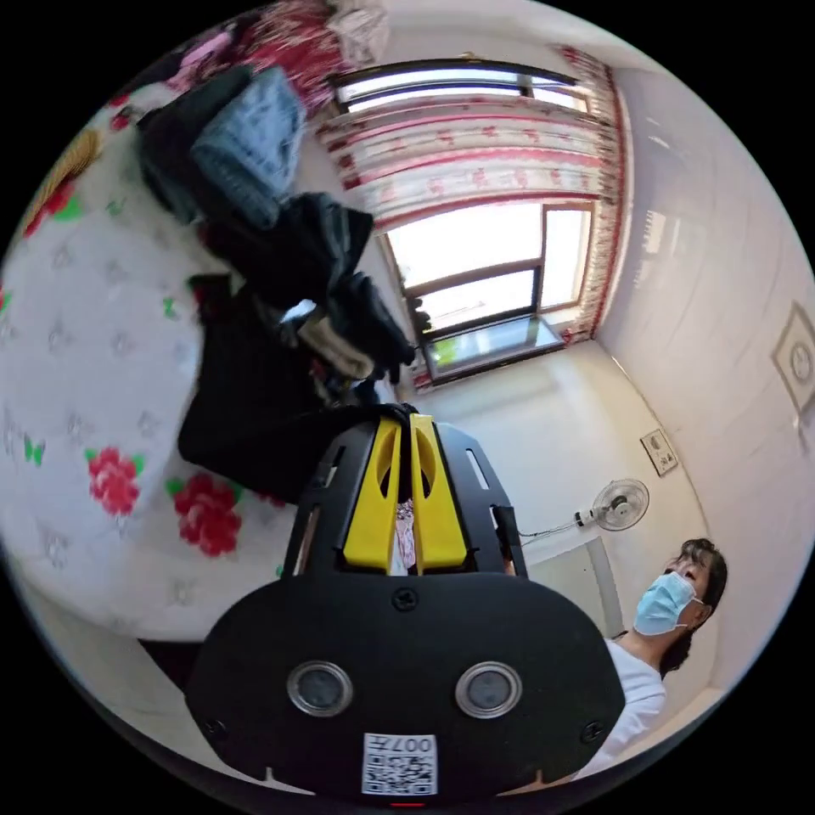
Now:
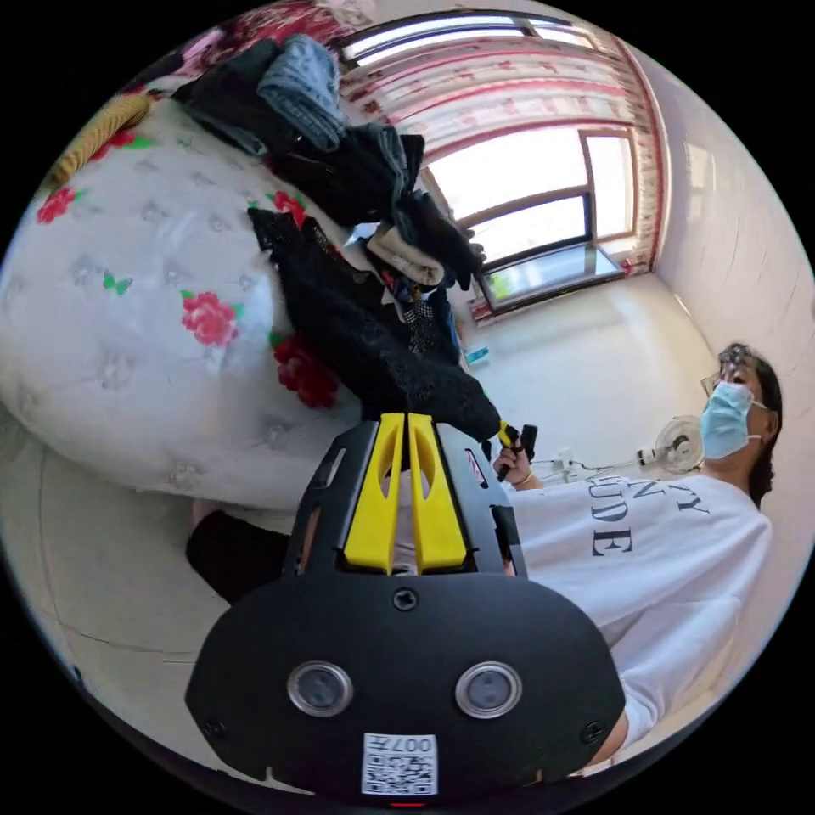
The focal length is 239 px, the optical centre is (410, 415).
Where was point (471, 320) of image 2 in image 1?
[412, 387]
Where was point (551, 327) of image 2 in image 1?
[489, 397]
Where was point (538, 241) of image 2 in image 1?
[484, 312]
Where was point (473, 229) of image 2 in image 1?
[422, 298]
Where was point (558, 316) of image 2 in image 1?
[496, 386]
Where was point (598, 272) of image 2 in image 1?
[538, 343]
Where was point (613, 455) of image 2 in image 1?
[549, 520]
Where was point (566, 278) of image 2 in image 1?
[508, 348]
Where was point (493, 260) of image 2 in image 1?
[439, 328]
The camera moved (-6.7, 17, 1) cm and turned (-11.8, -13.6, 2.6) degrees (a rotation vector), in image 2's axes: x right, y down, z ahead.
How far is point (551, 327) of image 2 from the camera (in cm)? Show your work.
Match in image 1: (489, 397)
Lens distortion: too large to triangulate
Estimated depth ≈ 200.7 cm
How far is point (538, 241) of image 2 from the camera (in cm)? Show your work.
Match in image 1: (484, 312)
Lens distortion: too large to triangulate
Estimated depth ≈ 188.8 cm
